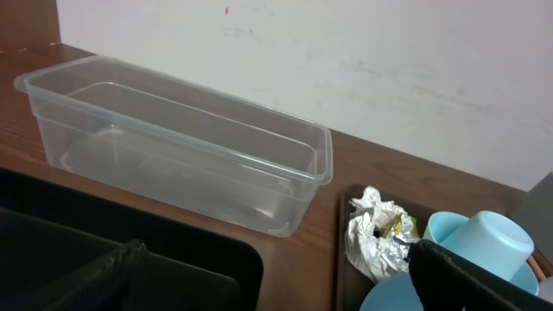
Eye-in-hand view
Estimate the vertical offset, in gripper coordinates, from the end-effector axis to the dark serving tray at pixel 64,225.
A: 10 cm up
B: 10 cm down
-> B
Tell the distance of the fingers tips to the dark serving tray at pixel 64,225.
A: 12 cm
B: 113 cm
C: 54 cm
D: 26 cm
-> D
